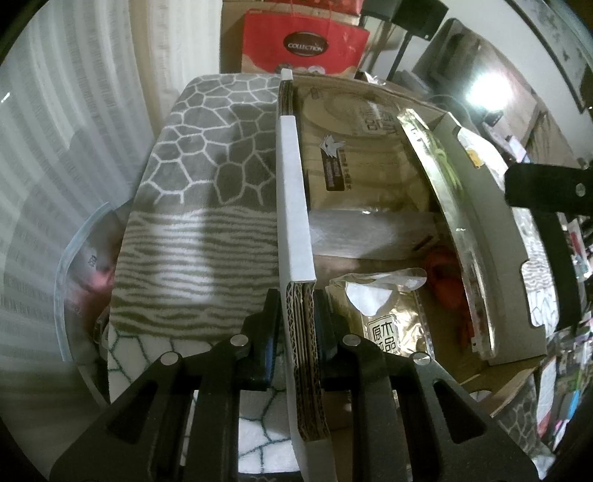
So how far away from us is the spot at pixel x=459, y=145 in this picture? I need it in inches.
=> 6.6
Estimate depth: the spot at pixel x=344, y=157. I need it in inches.
=> 4.3
How far does the camera sit from the spot at pixel x=265, y=415? I need it in inches.
=> 3.9
How far does the camera sit from the spot at pixel x=321, y=223? I need it in inches.
=> 4.1
